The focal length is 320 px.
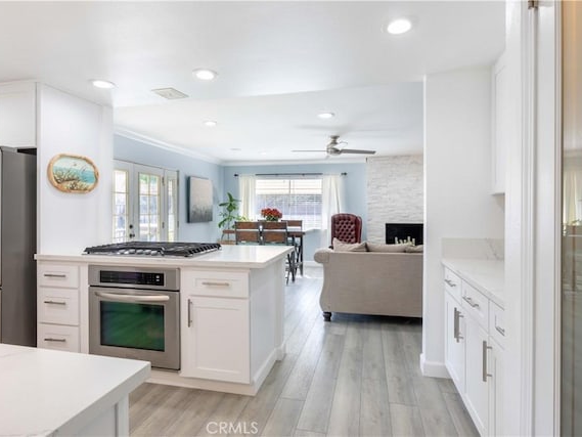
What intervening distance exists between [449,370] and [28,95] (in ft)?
12.5

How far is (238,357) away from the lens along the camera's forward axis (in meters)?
2.15

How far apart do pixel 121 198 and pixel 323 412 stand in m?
4.04

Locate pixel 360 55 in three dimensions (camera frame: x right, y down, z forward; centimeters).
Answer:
(46, -107, 211)

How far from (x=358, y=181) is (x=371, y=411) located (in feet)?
18.5

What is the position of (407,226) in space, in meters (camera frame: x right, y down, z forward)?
(2.44, 0.17, 6.69)

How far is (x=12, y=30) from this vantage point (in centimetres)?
188

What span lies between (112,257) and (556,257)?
2.50 m

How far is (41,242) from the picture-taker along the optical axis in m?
2.58

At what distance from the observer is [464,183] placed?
7.75 feet

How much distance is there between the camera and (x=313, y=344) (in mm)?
3039

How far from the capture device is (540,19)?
82cm

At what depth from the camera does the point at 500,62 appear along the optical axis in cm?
208

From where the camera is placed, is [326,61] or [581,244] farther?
[326,61]

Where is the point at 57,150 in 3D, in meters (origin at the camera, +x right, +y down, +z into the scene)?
(-1.93, -0.56, 2.72)

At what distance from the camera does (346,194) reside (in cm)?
720

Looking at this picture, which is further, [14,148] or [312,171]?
[312,171]

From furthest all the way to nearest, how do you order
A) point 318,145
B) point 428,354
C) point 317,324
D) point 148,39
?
point 318,145, point 317,324, point 428,354, point 148,39

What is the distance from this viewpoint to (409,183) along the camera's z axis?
267 inches

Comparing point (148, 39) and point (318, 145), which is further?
point (318, 145)

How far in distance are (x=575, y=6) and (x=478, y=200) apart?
71.1 inches

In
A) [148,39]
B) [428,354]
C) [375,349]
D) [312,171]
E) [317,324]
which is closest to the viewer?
[148,39]

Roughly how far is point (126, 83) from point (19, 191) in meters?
1.14
